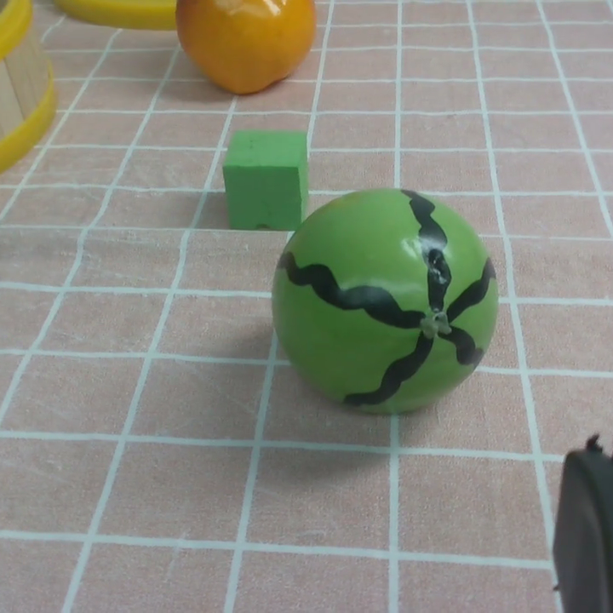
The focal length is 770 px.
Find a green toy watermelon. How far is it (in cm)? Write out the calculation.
Position in the image: (385, 277)
Opposite edges: (284, 249), (485, 350)
Size in the image = √((485 − 284)² + (350 − 249)²) = 225 px
Physical size ≈ 7.2 cm
Distance from the camera = focal length × physical size / size in the image = 770 × 7.2 / 225 = 24.6 cm
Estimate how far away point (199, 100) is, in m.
0.455
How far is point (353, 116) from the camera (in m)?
0.433
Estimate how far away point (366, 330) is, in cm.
23.1
